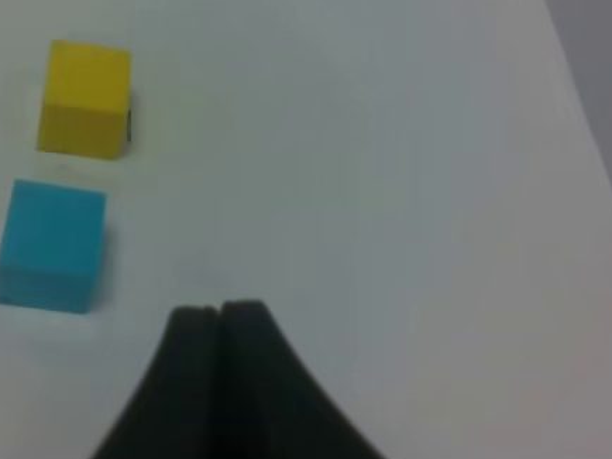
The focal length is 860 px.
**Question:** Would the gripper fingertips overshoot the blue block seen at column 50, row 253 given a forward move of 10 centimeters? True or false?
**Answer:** false

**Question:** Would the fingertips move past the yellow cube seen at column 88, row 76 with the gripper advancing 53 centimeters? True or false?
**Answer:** true

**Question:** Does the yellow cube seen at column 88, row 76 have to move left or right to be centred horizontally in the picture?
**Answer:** right

